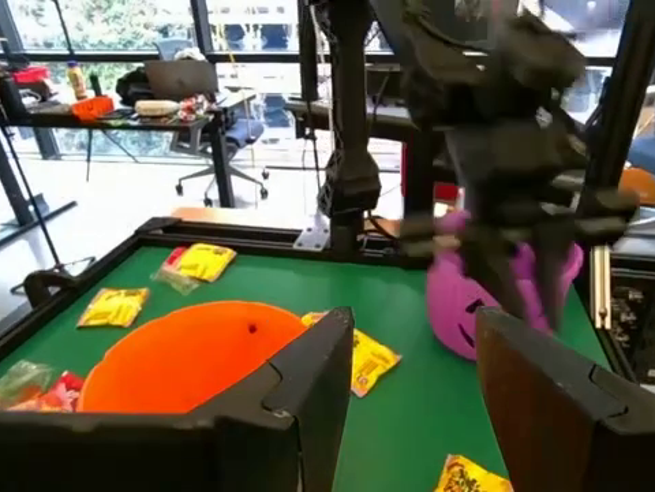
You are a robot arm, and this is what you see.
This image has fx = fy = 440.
Jaw opening for the yellow candy packet at (x=202, y=264)?
Answer:
75mm.
